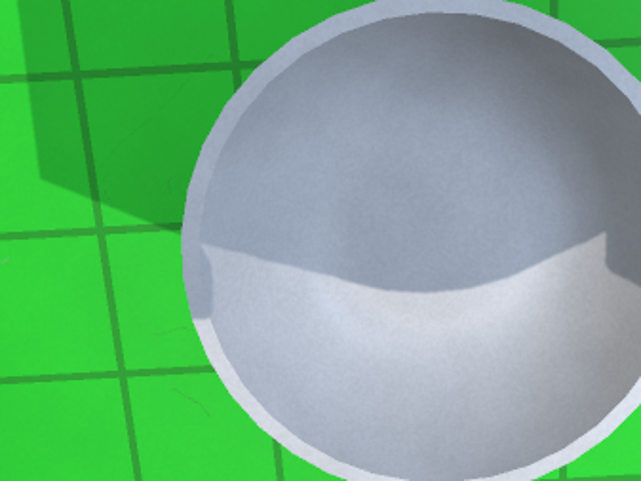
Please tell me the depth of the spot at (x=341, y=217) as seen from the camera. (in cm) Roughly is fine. 17 cm.
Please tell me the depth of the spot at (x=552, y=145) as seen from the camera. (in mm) 156 mm.
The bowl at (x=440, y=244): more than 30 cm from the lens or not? No.
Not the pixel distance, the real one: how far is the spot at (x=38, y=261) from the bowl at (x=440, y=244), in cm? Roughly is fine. 8 cm.
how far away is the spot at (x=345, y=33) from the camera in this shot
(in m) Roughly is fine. 0.14 m.
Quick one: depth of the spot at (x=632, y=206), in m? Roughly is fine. 0.15 m.
